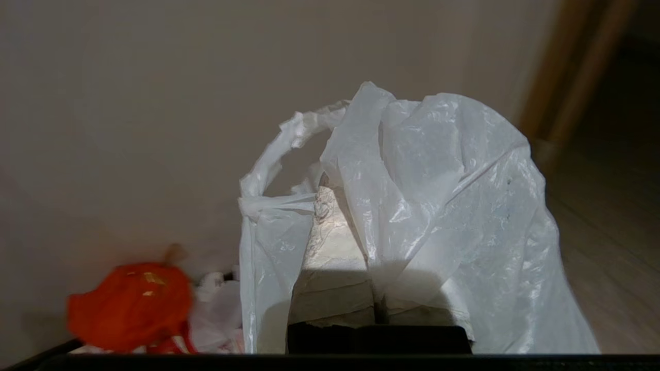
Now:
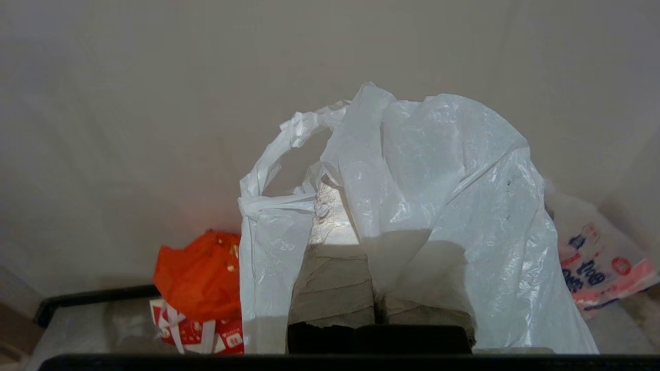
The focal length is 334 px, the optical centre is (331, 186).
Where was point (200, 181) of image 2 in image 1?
[98, 222]
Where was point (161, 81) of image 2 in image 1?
[34, 137]
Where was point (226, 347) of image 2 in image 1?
hidden
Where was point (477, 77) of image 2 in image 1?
[319, 86]
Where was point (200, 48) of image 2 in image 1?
[70, 102]
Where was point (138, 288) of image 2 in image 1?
[50, 350]
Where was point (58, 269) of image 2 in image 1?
out of view
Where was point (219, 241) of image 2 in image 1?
[131, 273]
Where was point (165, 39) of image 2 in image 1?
[31, 99]
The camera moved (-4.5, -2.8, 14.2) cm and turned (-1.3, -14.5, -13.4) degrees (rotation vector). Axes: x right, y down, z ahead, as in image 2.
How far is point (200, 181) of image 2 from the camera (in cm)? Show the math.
In image 1: (98, 222)
Lens distortion: small
Without the rotation = (98, 222) rotated by (1.3, 14.5, 13.4) degrees = (205, 171)
Shift in y = 171 - 181 = -10 px
Pixels from centre = 171 - 186 = -15 px
Depth = (focal length * move down - pixels from centre * move ahead) / shift = (334 * (-2.8) - (-15) * 14.2) / (-10) = (-935.2 - (-213)) / (-10) = -722.2 / (-10) = 72.2 cm
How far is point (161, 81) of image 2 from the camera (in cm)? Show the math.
In image 1: (34, 137)
Lens distortion: small
Without the rotation = (34, 137) rotated by (1.3, 14.5, 13.4) degrees = (174, 89)
Shift in x = 174 - 161 = 13 px
Pixels from centre = 174 - 331 = -157 px
Depth = (focal length * move right - pixels from centre * move ahead) / shift = (334 * (-4.5) - (-157) * 14.2) / 13 = (-1503 - (-2229.4)) / 13 = 726.4 / 13 = 55.9 cm
